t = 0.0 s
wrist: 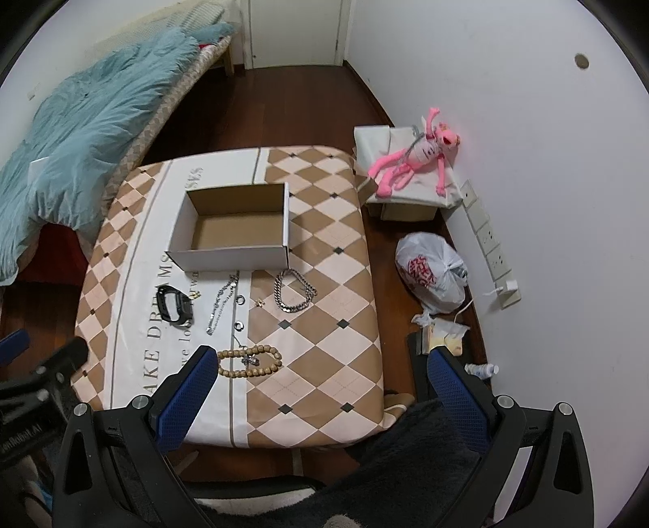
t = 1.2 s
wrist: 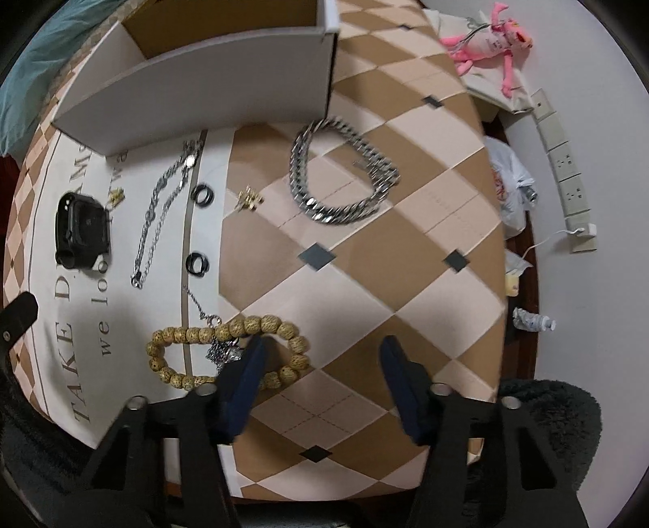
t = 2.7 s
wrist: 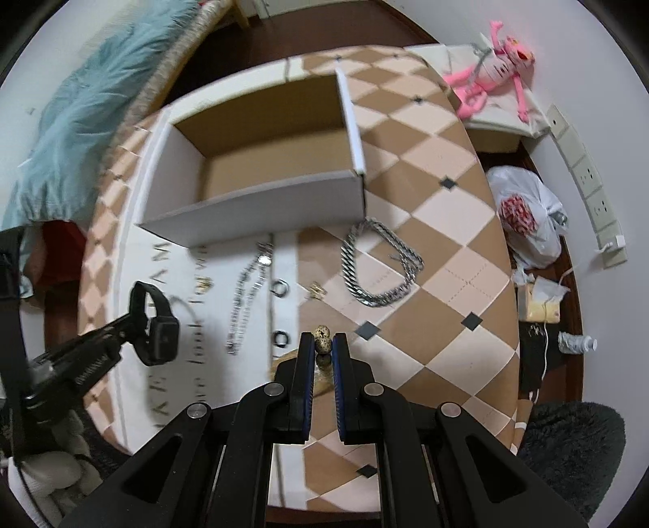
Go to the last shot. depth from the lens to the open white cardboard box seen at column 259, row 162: 9.1 in.
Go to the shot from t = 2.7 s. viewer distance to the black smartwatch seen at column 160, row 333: 6.3 in.
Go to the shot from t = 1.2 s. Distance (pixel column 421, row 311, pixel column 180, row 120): 7.4 in.
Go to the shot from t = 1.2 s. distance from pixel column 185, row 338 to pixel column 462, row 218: 7.1 in.
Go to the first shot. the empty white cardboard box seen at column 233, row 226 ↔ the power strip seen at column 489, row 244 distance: 29.0 in.
